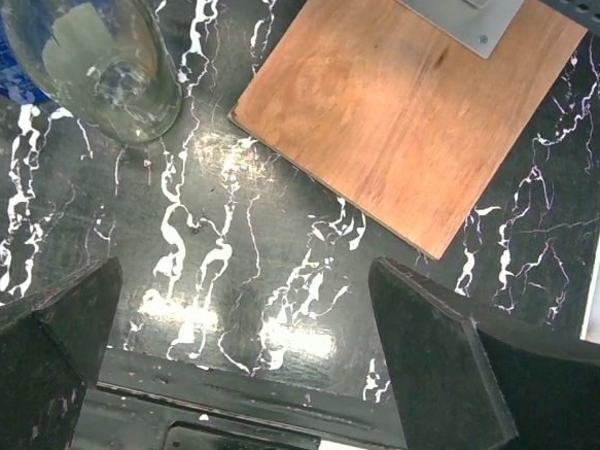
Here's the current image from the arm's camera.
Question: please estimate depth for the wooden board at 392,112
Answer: About 38.6 cm from the camera.

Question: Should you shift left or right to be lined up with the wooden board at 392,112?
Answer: Hmm, right.

